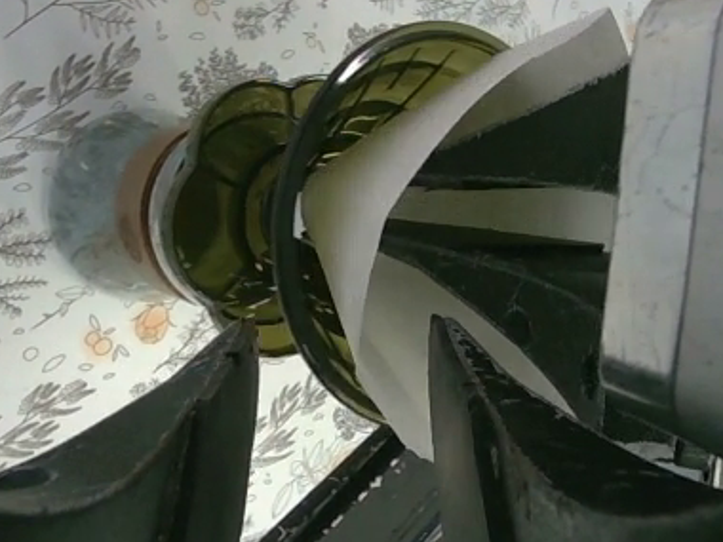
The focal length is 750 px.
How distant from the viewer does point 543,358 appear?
0.472 feet

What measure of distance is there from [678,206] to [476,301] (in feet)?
0.342

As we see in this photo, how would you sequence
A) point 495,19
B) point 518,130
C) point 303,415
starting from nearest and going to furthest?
point 518,130 → point 303,415 → point 495,19

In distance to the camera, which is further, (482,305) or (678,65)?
(482,305)

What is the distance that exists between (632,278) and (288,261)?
0.126m

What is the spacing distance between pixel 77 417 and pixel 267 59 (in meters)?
0.201

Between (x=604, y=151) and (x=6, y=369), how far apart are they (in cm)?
29.2

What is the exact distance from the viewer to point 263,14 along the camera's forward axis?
15.00 inches

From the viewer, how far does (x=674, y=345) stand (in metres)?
0.062

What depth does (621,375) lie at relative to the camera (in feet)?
0.225

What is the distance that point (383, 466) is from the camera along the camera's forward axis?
1.510 feet

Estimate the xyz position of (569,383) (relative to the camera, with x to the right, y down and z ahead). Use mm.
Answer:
(37, 20, 134)

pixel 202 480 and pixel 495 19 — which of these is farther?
pixel 495 19

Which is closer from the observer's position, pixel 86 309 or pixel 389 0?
pixel 86 309

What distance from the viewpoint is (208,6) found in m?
0.363

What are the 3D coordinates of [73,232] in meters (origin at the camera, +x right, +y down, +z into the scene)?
(-0.132, -0.017, 0.338)

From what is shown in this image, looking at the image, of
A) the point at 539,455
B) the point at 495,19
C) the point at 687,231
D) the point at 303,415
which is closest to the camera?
the point at 687,231

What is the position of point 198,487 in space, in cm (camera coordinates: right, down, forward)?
(-1.9, 2.5, 8.8)

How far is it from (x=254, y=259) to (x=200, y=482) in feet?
0.512

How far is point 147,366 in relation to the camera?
14.42 inches

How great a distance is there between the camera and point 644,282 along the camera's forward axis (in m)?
0.065

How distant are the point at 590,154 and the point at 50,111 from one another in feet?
0.892

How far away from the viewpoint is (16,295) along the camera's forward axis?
0.327 meters
